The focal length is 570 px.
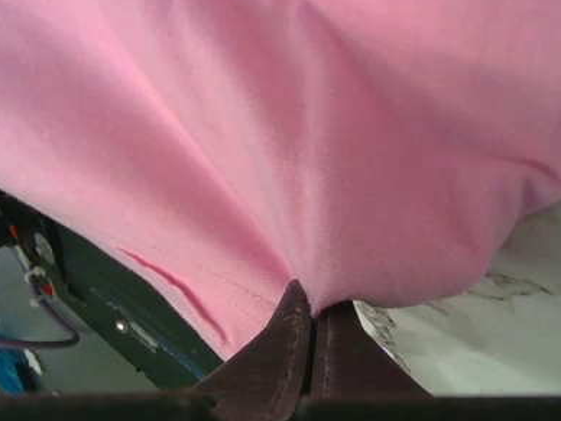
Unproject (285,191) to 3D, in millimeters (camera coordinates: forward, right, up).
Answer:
(153, 2, 5)

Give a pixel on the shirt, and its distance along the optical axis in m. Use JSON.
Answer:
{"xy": [313, 70], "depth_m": 0.152}

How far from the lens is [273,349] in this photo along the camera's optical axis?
9.6 cm

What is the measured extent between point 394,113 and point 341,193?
0.084 feet

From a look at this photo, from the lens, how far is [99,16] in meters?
0.195

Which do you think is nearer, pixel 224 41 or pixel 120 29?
pixel 224 41

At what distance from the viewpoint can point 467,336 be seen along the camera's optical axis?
0.180m

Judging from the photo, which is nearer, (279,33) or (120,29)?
(279,33)

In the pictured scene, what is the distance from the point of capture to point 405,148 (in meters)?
0.143

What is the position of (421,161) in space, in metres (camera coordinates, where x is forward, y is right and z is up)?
(0.143, 0.036, 0.013)

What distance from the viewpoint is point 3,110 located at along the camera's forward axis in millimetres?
224

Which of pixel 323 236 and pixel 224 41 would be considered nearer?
pixel 323 236

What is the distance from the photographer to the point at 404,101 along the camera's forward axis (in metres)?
0.145

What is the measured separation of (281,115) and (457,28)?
5.1 centimetres

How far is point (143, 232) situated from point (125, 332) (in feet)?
0.836

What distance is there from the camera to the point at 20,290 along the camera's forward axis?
64.9 cm

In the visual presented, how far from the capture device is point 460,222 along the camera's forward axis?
0.459ft

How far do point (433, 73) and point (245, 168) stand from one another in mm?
62
